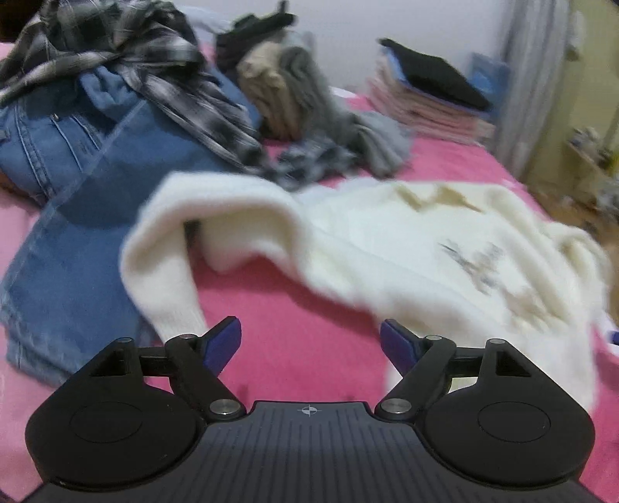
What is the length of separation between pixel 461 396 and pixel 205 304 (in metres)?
0.258

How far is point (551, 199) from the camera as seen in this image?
155.9 centimetres

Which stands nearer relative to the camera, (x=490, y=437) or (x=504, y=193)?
(x=490, y=437)

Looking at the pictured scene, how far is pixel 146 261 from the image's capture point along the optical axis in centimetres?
22.0

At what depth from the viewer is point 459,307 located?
0.762 feet

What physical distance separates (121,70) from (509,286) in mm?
526

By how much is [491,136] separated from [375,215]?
63.90 inches

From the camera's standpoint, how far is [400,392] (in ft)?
0.222

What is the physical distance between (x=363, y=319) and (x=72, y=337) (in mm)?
266

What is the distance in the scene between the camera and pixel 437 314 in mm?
238

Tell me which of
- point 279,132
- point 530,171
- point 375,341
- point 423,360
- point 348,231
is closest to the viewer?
point 423,360

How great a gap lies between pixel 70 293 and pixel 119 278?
5.1cm

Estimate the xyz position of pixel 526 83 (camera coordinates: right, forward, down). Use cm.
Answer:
(117.2, 102.5, -92.7)

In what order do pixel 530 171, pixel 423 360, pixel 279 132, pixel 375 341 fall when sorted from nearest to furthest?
1. pixel 423 360
2. pixel 375 341
3. pixel 279 132
4. pixel 530 171

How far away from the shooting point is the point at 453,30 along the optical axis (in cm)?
110.8

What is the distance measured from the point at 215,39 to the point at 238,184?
0.379m

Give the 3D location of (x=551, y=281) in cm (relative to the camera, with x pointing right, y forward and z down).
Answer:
(33.2, 29.5, 3.7)

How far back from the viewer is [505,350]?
0.260ft

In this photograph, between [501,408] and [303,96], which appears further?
[303,96]

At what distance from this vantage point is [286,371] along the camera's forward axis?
0.237m

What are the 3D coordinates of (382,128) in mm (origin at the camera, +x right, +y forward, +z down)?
(125, 459, -219)

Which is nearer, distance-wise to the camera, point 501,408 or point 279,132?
point 501,408

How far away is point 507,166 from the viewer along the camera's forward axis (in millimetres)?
1392
